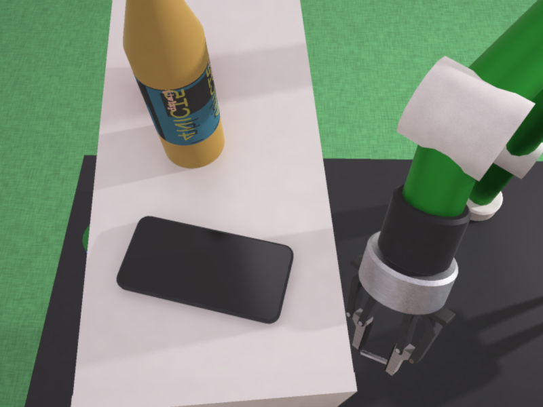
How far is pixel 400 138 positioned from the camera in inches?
80.32

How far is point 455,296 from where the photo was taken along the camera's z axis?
2.872 ft

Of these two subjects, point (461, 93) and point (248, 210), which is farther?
point (248, 210)

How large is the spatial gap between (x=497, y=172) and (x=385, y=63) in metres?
1.531

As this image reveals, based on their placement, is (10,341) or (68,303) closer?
(68,303)

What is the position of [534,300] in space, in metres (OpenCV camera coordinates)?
(0.468, 0.173, 0.868)

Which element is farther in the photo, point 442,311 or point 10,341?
point 10,341

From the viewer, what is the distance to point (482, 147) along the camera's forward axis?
1.075 ft

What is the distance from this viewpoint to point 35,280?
1.797m

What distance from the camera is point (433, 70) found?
0.340m

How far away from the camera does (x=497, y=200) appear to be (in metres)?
0.920

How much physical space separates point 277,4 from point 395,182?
1.698 ft

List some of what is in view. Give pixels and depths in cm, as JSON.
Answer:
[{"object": "phone", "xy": [207, 268], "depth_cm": 41.4}]

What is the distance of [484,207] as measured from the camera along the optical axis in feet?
2.999

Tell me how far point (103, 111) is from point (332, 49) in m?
1.926

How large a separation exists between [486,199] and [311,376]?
643 millimetres

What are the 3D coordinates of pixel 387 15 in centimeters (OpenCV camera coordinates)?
(55.8, -90.6, 235.6)

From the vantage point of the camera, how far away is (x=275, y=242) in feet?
1.418
